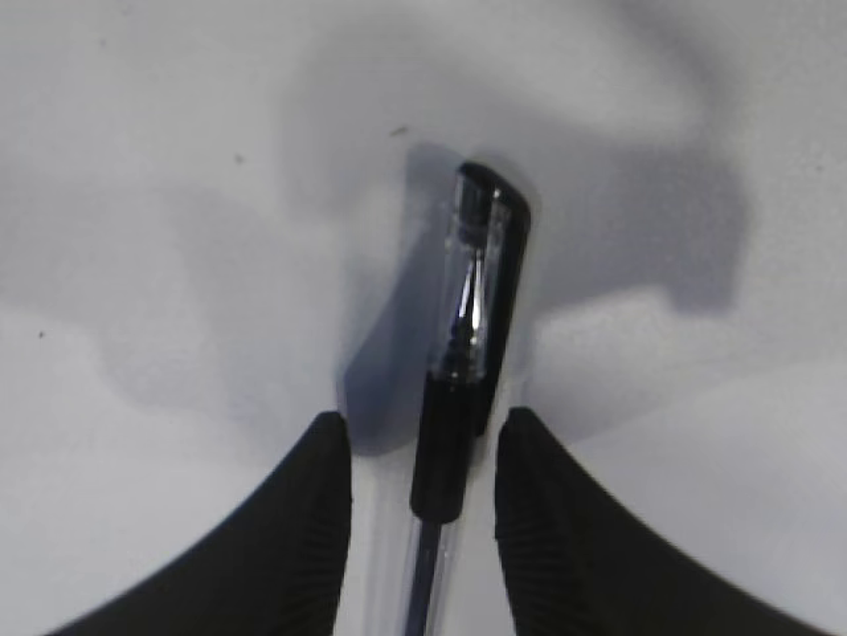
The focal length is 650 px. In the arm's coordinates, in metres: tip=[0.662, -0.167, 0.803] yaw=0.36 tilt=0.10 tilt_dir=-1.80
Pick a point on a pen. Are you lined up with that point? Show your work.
Pen: pixel (490, 217)
Going straight down, the gripper lands at: (419, 428)
Gap right in the image ~ 0.010 m
Gap up in the image ~ 0.042 m
Image right, in the arm's axes = (cos(yaw), sin(yaw)) = (cos(0.36), sin(0.36)) = (0.936, 0.352)
Image up, in the arm's axes = (-sin(yaw), cos(yaw)) = (-0.352, 0.936)
Move = gap right * image right + gap up * image up = 0.010 * (0.936, 0.352) + 0.042 * (-0.352, 0.936) = (-0.005, 0.043) m
Target = tip + move = (0.662, -0.167) + (-0.005, 0.043) = (0.657, -0.124) m
Distance to move = sqrt((-0.005)**2 + 0.043**2) = 0.043 m
Lined up (within 0.02 m)? 0.043 >= 0.02, so no
